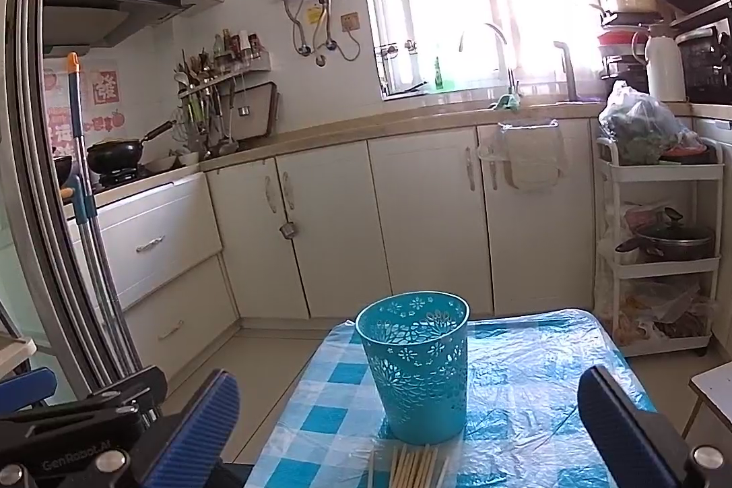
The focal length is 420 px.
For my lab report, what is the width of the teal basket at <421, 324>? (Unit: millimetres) around 108 millimetres
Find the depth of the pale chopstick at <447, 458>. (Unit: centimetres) around 44.5 centimetres
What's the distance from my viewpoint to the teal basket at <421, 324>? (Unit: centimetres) around 53.4 centimetres
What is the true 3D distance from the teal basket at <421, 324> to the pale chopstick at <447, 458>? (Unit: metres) around 0.176 metres
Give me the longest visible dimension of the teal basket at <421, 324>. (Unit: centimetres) around 19.2 centimetres
